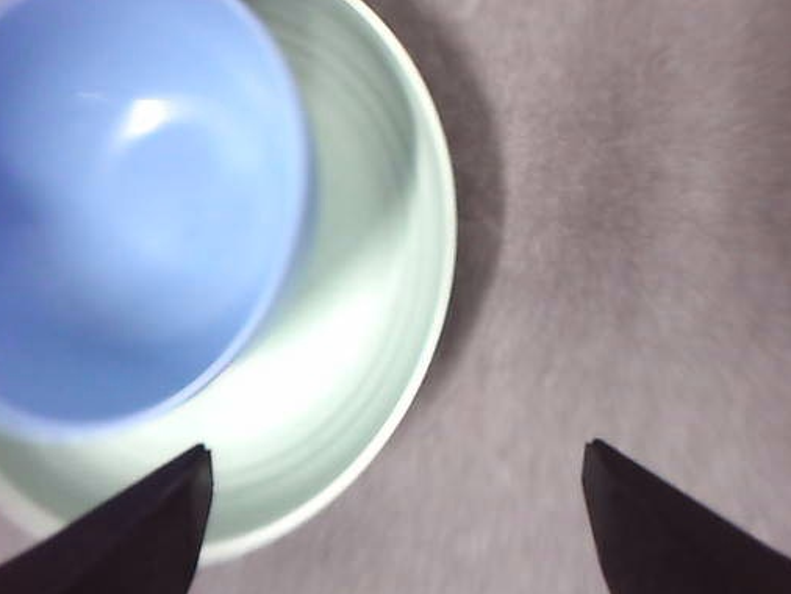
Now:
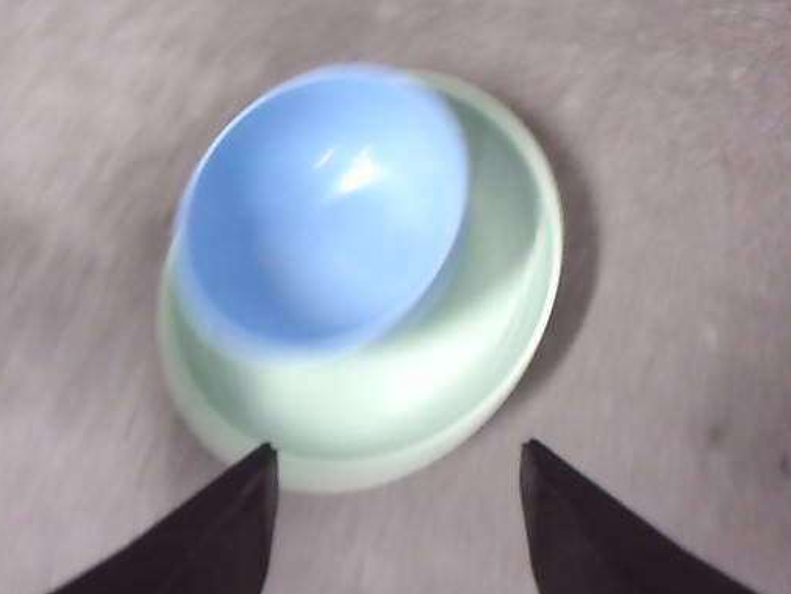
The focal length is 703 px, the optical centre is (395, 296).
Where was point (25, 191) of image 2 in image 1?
out of view
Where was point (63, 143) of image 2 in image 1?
out of view
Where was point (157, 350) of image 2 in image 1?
out of view
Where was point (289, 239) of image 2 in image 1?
out of view
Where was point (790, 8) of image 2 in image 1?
out of view
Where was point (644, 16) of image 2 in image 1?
out of view
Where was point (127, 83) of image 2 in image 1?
out of view
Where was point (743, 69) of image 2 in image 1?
out of view
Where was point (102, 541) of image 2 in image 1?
out of view
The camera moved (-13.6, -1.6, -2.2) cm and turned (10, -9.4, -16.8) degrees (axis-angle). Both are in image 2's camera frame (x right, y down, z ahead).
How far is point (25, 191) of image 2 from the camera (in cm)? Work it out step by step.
In image 1: out of view, so can't triangulate
Depth ≈ 45.5 cm
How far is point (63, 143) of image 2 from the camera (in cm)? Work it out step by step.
In image 1: out of view, so can't triangulate
Depth ≈ 45.6 cm
